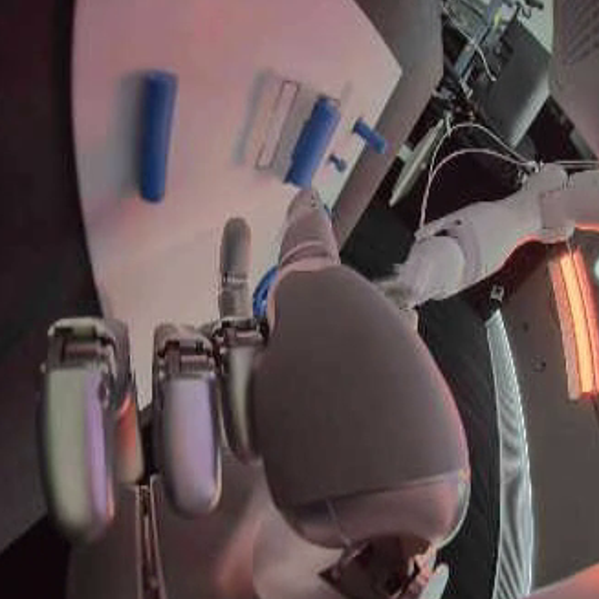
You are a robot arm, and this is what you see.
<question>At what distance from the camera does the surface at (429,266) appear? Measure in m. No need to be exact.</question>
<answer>0.35 metres</answer>
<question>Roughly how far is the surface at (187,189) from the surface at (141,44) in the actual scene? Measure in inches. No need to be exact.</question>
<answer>3 inches</answer>
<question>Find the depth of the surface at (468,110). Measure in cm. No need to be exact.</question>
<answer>63 centimetres</answer>
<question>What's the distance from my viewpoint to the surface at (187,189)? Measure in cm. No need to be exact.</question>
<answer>14 centimetres</answer>
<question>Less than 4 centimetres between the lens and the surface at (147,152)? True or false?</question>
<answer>false</answer>
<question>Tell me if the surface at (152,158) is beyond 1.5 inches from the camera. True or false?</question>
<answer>true</answer>
